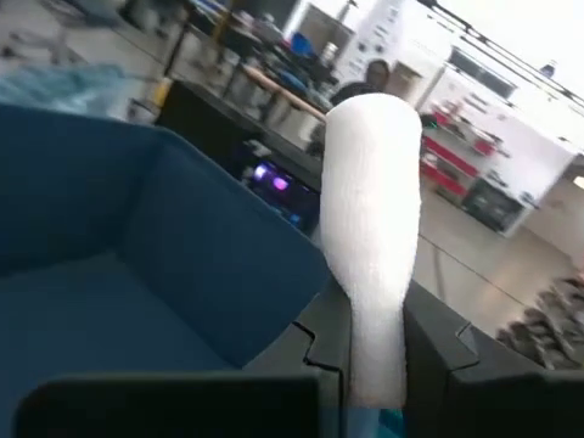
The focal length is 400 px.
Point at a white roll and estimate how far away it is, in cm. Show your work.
Position in the image: (370, 192)
Endpoints: (364, 405), (373, 94)
Apparent size = sqrt((373 - 364)^2 + (405 - 94)^2) = 311 px
Actual size ≈ 7.5 cm
Distance from the camera = focal length * actual size / apparent size = 400 * 7.5 / 311 = 9.6 cm
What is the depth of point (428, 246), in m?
4.292
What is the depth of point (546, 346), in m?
2.559
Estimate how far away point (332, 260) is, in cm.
9.6
